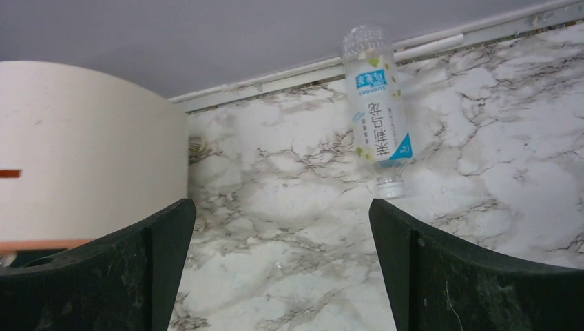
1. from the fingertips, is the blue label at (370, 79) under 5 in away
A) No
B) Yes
A
